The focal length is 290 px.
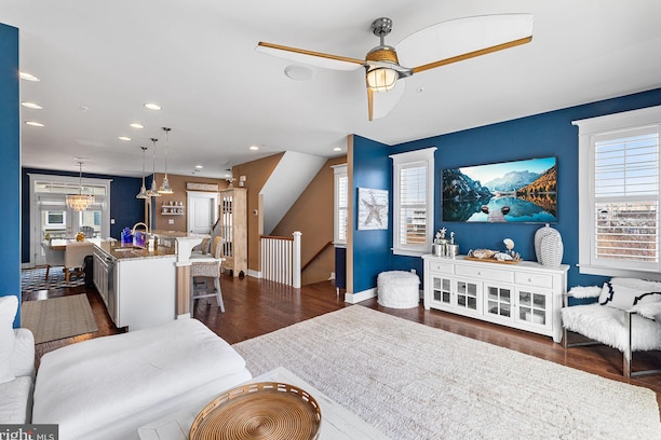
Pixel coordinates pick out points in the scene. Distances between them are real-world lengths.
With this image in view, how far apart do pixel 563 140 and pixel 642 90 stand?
74 cm

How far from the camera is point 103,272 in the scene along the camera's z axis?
13.9 ft

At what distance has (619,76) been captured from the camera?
262 cm

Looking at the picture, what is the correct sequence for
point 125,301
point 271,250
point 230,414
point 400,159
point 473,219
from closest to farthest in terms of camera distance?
point 230,414, point 125,301, point 473,219, point 400,159, point 271,250

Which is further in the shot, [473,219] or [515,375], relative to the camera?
[473,219]

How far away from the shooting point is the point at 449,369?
2549 millimetres

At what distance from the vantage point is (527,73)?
2571mm

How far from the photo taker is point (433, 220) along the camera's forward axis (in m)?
4.62

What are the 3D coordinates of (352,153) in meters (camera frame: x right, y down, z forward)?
(0.34, -1.03, 4.49)

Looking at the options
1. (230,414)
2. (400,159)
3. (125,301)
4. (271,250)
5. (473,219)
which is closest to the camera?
(230,414)

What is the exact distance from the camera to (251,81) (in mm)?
2739

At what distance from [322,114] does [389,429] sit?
326 centimetres

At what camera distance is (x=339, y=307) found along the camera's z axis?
428 cm

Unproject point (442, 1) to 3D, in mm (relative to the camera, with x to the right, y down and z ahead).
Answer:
(658, -1289, 1697)

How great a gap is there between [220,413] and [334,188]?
533cm

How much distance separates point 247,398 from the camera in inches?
52.0

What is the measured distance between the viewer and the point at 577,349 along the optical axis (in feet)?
9.71

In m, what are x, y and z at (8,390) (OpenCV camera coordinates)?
(-1.51, 0.80, 1.36)

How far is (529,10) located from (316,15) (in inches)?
51.9

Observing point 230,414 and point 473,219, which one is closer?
point 230,414

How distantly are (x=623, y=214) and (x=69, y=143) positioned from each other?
814 centimetres

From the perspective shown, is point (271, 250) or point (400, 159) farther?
point (271, 250)

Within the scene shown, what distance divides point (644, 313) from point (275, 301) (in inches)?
161
